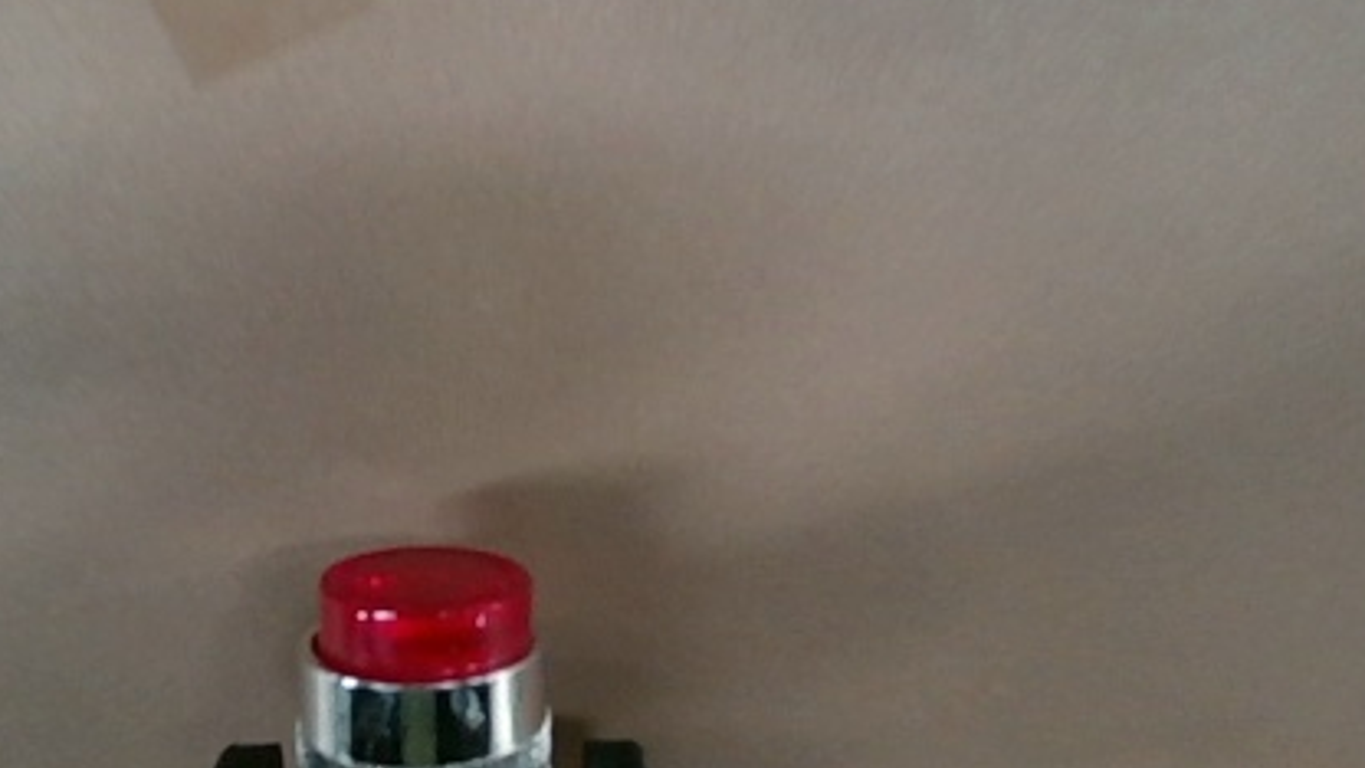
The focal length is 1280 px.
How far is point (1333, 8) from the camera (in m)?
0.140
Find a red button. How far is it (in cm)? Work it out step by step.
Pixel: (411, 615)
Opposite edges: (323, 615), (529, 615)
Size in the image = 529 - 323 = 206 px
Real size ≈ 2.2 cm
Distance from the camera = focal length * real size / size in the image = 1280 * 2.2 / 206 = 13.7 cm
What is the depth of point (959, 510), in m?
0.154
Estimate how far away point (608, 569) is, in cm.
15.7
